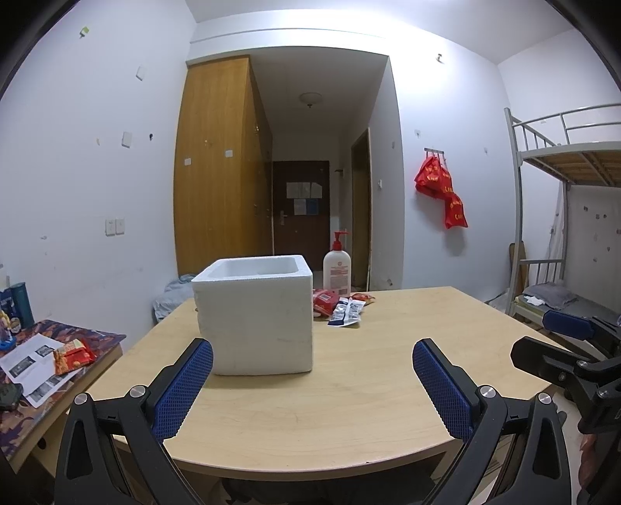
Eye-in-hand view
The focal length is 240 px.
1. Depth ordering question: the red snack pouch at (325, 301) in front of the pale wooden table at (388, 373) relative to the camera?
no
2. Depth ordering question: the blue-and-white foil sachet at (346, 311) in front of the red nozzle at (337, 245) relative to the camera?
yes
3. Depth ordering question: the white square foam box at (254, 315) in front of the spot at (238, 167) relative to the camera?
yes
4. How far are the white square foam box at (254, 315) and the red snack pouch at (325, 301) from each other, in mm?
Around 263 millimeters, point to point.
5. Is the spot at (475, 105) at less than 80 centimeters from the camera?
no
